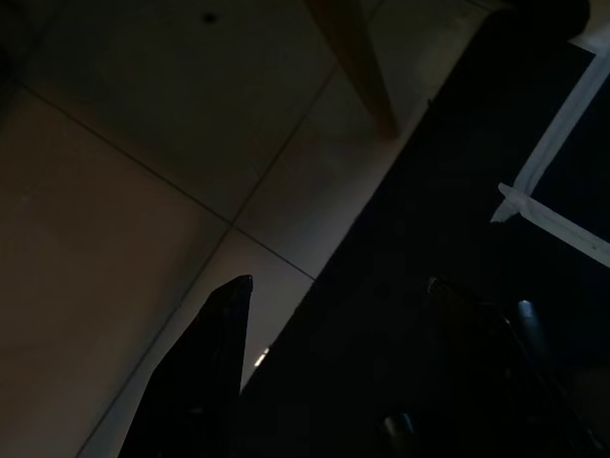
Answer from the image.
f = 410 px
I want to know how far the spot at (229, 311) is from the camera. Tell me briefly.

Somewhere near 9.1 centimetres.

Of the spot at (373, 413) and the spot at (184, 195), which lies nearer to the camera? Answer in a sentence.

It's the spot at (373, 413).

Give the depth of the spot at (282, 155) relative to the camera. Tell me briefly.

Depth: 61.2 centimetres.

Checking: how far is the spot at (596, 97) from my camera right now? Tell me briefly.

About 55.1 centimetres.

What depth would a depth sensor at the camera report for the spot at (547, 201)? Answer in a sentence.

I'd estimate 53.5 centimetres.

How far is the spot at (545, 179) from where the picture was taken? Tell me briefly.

Looks like 54.0 centimetres.

